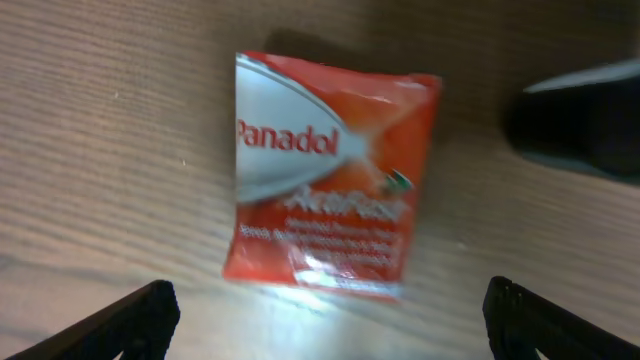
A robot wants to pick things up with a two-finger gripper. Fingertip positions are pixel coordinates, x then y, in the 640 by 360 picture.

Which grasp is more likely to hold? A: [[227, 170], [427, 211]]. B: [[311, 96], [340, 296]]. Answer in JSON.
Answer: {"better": "A", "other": "finger_hits_object"}

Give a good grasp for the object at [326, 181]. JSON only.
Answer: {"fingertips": [[228, 162], [431, 186]]}

